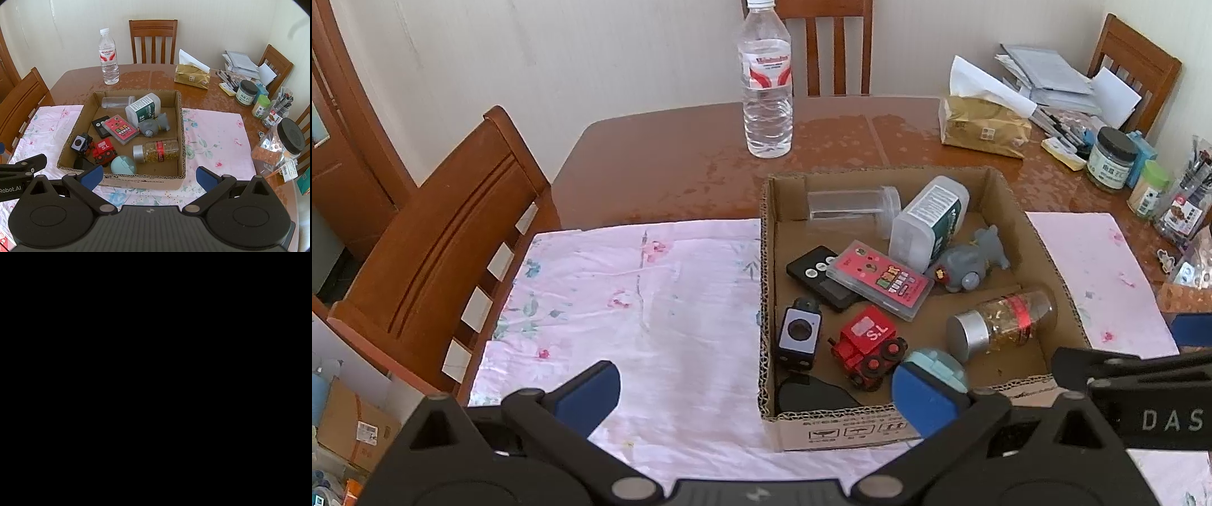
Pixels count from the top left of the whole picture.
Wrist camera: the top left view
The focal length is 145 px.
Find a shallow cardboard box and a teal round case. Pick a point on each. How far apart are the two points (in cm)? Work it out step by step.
Shallow cardboard box: at (180, 120), depth ≈ 31.9 cm
Teal round case: at (123, 165), depth ≈ 28.9 cm
Gap in the image plane ≈ 15.5 cm
Depth gap = 31.9 − 28.9 = 3.0 cm
Straight-line distance = √(gap in the image plane² + depth gap²) = √(15.5² + 3.0²) = 15.8 cm
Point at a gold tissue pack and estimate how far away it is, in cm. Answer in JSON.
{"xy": [192, 76], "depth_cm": 47.8}
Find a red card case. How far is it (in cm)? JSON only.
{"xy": [120, 129], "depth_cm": 35.0}
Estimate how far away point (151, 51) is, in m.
1.088
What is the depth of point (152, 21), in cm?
87.6
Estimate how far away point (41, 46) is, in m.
0.999
